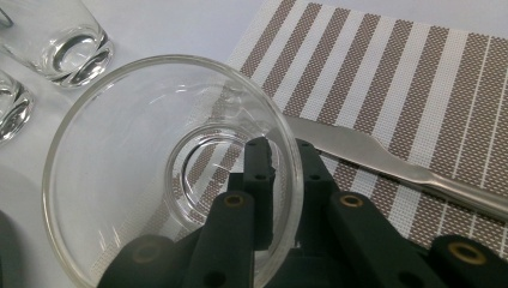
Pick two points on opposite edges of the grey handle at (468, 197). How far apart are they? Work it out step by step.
True size ≈ 1.1 cm
Endpoints: (466, 205), (473, 186)
Apparent size = √((473 - 466)² + (205 - 186)²) = 20 px
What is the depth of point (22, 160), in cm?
20.3
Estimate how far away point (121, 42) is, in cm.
23.6
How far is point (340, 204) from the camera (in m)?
0.070
